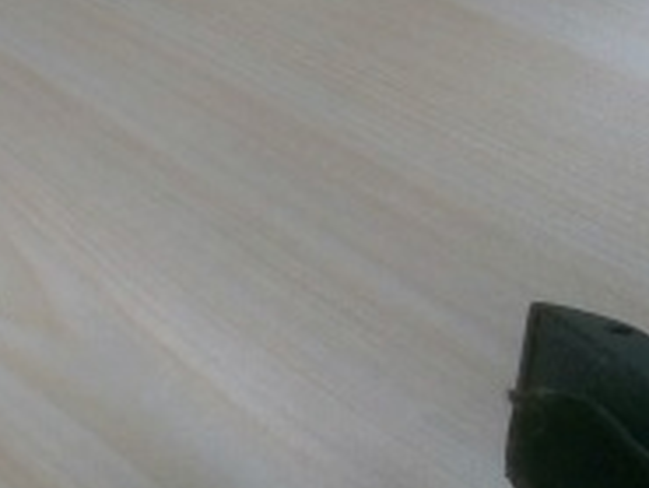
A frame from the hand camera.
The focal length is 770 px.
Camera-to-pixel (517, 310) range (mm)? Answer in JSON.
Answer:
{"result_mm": 152}
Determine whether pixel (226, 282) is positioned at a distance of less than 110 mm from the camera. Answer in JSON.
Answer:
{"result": false}
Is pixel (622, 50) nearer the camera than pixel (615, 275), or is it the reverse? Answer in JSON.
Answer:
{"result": "pixel (615, 275)"}
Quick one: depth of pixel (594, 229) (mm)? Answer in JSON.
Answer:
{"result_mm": 162}
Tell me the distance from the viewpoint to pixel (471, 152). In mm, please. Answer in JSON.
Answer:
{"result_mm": 173}
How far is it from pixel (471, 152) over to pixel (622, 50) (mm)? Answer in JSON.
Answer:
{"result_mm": 46}
